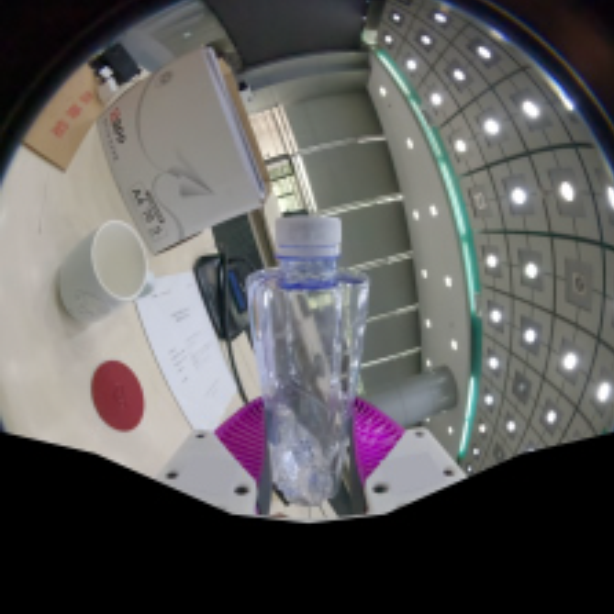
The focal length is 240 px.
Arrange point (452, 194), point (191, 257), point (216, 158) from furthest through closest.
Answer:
point (452, 194) > point (191, 257) > point (216, 158)

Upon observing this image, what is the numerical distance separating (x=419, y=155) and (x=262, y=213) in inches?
126.02

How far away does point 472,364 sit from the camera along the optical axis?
129.45 inches

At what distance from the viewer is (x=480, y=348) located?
2980 millimetres

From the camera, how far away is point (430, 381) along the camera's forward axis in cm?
425.3

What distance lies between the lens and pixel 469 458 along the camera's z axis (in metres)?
3.426

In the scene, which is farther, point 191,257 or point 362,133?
point 362,133

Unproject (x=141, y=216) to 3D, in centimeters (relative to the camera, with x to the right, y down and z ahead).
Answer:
(-26.8, -14.6, 29.9)

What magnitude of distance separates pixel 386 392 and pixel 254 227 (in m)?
4.091

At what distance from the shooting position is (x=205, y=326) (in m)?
0.487

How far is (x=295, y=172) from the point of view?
170.38 inches

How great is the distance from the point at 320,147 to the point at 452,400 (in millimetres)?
5914

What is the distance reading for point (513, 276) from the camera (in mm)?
1881

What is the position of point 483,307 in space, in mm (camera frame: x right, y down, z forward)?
(2495, 7, 2732)

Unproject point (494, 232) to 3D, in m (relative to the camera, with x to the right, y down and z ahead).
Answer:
(2.168, -0.857, 2.037)

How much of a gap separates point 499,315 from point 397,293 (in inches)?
127.37

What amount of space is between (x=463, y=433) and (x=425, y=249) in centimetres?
400.2

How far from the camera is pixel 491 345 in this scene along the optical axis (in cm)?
263.0

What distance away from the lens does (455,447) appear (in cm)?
419.9

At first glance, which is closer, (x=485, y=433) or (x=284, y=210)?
(x=485, y=433)

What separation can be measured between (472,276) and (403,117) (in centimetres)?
289.8

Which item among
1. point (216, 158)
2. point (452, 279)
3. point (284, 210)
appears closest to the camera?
point (216, 158)

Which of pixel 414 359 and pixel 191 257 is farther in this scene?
pixel 414 359
